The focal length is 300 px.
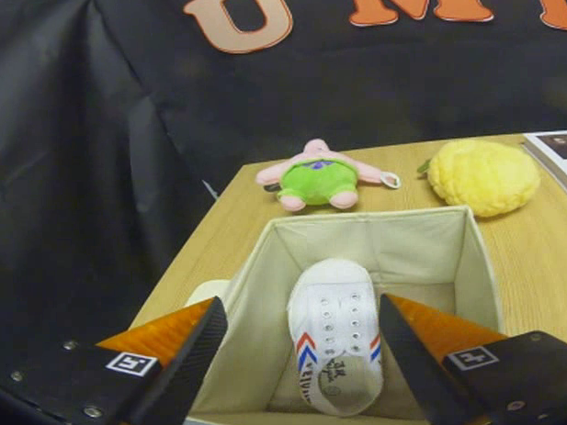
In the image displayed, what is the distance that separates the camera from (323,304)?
0.26 meters

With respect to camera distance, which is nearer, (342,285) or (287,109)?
(342,285)

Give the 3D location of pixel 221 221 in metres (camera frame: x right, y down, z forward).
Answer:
(-0.129, 0.022, 0.610)

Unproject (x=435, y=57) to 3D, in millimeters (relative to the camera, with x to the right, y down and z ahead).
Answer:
(365, -433, 573)

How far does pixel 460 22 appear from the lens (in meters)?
0.49

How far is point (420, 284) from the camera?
12.38 inches

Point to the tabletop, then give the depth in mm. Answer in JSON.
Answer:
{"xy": [549, 260], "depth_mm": 285}

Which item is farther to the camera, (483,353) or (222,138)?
(222,138)

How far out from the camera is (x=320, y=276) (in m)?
0.29

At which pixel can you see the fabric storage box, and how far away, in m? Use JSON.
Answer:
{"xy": [255, 288], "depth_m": 0.252}

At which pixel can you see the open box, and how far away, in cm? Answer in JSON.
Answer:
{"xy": [430, 242], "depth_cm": 26.0}

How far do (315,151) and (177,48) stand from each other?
0.55m

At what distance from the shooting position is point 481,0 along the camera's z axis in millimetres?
418

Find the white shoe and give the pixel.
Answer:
[336, 333]

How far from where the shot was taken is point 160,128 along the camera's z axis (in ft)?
2.71

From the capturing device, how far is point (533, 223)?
347mm

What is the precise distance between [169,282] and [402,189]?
0.46 meters

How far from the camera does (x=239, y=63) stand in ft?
2.27

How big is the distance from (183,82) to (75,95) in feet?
1.03

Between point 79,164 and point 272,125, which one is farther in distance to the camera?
point 272,125

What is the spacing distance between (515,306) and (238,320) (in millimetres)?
315
